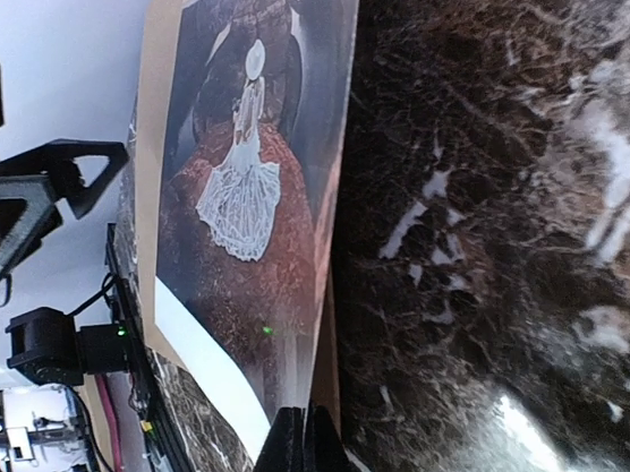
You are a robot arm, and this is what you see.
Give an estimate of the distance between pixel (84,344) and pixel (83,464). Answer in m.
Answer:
2.992 metres
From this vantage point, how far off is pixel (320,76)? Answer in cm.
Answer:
14.8 centimetres
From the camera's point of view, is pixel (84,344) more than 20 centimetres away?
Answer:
yes
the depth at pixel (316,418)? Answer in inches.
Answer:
3.3 inches
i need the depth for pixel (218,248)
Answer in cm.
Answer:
22.4 centimetres
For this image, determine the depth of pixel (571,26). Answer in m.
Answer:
0.078 metres
